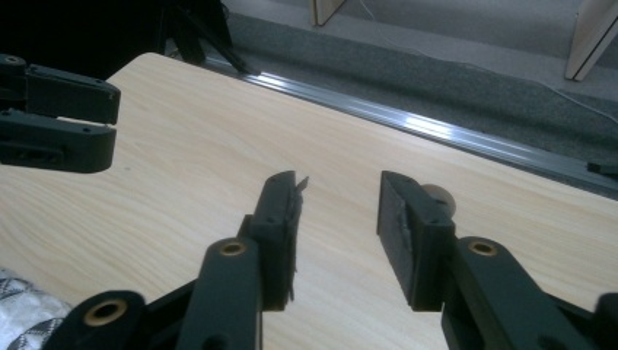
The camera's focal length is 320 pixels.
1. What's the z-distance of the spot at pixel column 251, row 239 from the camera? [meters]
Approx. 0.070 meters.
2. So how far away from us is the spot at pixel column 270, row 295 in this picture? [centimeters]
Approx. 7.3 centimeters.
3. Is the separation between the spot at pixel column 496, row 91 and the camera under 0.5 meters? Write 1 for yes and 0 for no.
0
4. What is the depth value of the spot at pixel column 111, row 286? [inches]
Approx. 12.8 inches.
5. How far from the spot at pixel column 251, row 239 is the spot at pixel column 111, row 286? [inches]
Approx. 13.2 inches.
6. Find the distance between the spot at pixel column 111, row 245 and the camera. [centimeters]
Approx. 35.2 centimeters.
